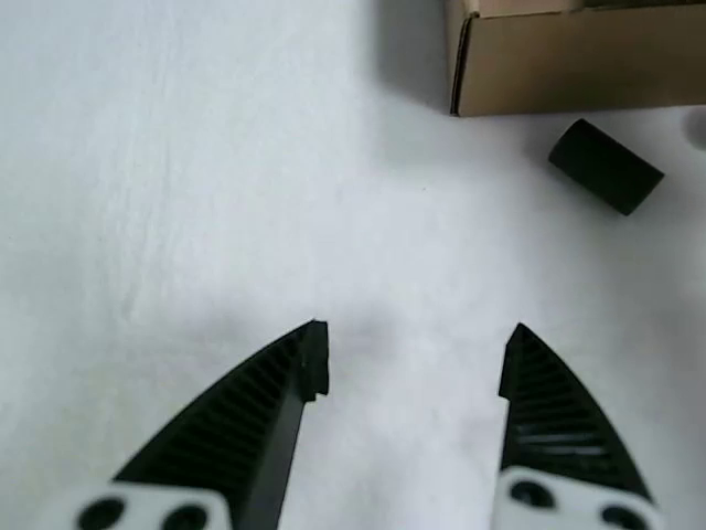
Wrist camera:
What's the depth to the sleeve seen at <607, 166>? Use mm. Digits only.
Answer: 177
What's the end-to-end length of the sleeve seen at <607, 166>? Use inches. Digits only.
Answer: 1.4
